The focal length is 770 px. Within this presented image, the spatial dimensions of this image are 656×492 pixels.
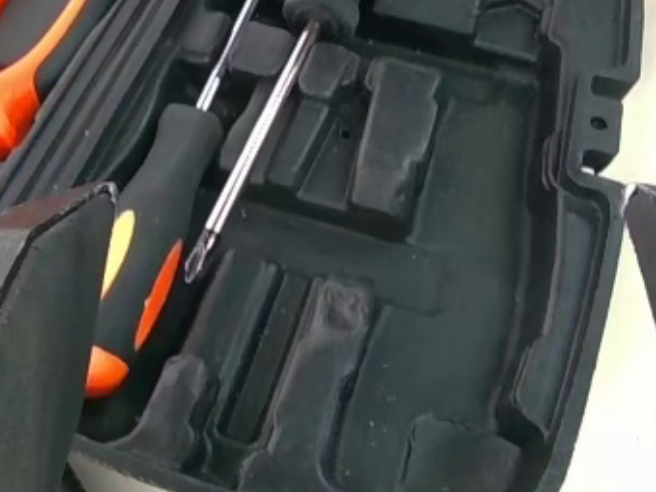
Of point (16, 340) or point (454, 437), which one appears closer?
point (16, 340)

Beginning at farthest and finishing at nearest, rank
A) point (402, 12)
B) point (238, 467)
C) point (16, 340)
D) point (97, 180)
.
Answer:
point (402, 12), point (97, 180), point (238, 467), point (16, 340)

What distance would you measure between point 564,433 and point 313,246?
0.259 feet

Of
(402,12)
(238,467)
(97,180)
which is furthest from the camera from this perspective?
(402,12)

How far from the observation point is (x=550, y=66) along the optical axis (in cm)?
22.9

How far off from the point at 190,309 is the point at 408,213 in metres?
0.062

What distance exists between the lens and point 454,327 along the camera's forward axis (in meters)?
0.200

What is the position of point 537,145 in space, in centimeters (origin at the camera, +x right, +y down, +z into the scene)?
(6.1, -3.0, 22.1)

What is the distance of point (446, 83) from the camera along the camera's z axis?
0.780ft

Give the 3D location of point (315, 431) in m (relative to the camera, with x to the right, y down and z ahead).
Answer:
(-0.003, 0.040, 0.172)

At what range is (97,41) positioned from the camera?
21.5 centimetres

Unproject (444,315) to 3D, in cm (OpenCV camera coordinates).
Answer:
(3.0, 1.8, 20.2)

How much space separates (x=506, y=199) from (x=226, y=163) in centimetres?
7.9

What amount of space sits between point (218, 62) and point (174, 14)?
0.021 metres

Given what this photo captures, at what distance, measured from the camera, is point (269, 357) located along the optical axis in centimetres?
18.9

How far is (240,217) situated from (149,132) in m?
0.036

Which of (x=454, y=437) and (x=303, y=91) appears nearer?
(x=454, y=437)

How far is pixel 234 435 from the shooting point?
17.8cm

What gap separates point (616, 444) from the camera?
0.195m

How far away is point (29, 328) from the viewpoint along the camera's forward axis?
74 millimetres

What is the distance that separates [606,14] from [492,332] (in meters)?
0.107

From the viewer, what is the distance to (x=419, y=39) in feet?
0.787
